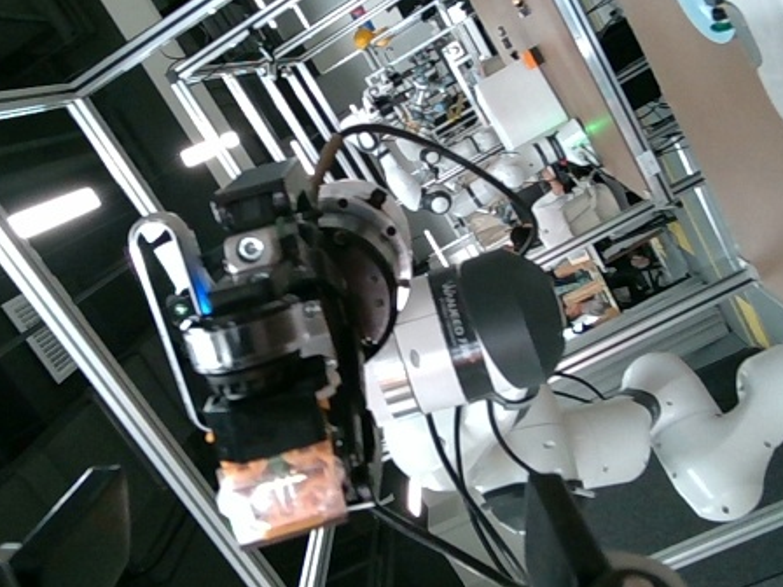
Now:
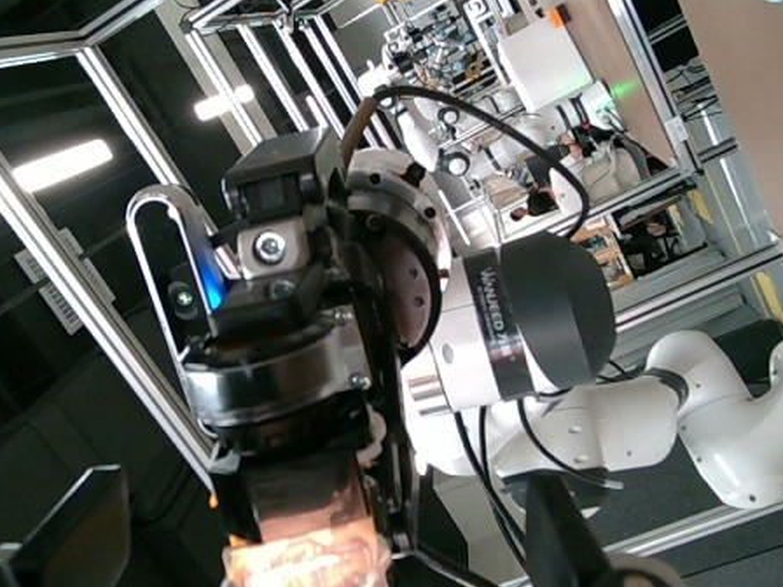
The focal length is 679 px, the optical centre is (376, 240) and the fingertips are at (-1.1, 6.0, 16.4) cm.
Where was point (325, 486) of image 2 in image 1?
[292, 421]
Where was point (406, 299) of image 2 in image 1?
[368, 301]
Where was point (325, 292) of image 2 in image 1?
[296, 288]
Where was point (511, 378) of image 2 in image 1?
[472, 379]
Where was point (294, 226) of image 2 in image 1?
[268, 232]
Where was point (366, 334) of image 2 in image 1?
[332, 325]
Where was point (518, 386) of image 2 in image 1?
[480, 387]
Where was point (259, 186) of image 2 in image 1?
[241, 203]
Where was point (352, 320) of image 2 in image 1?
[319, 312]
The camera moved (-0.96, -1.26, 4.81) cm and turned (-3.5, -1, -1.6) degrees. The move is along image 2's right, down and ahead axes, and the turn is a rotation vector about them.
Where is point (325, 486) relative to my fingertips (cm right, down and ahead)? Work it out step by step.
Match in image 1: (292, 421)
Lens distortion: small
With the camera's turn undone = (292, 421) rotated by (3.5, 1, 1.6) degrees = (301, 375)
Shift in y = 375 - 486 = -111 px
Pixels from centre = 375 - 240 = 135 px
Depth = (focal length * move down - pixels from centre * move ahead) / shift = (679 * (-1.26) - 135 * 4.81) / (-111) = (-855.54 - 649.35) / (-111) = -1504.89 / (-111) = 13.6 cm
Right of the camera = (x - centre x) * depth / focal length = (325 - 376) * 13.6 / 679 = -1.0 cm
Down from the camera = (y - centre y) * depth / focal length = (486 - 240) * 13.6 / 679 = 4.9 cm
Offset = (right, down, depth) - fingertips = (-1.0, 4.9, 13.6) - (-1.1, 6.0, 16.4) = (0.1, -1.1, -2.8) cm
Between the fingers? maybe
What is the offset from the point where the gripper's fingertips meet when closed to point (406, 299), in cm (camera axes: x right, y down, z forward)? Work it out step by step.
Match in image 1: (368, 301)
Lens distortion: small
With the camera's turn undone = (368, 301) rotated by (3.5, 1, 1.6) degrees = (379, 259)
Shift in y = 259 - 299 = -40 px
Pixels from centre = 259 - 240 = 19 px
Depth = (focal length * move down - pixels from centre * move ahead) / shift = (679 * (-1.26) - 19 * 4.81) / (-40) = (-855.54 - 91.39) / (-40) = -946.93 / (-40) = 23.7 cm
Right of the camera = (x - centre x) * depth / focal length = (406 - 376) * 23.7 / 679 = 1.0 cm
Down from the camera = (y - centre y) * depth / focal length = (299 - 240) * 23.7 / 679 = 2.1 cm
Offset = (right, down, depth) - fingertips = (1.0, 2.1, 23.7) - (-1.1, 6.0, 16.4) = (2.1, -3.9, 7.3) cm
Between the fingers? no
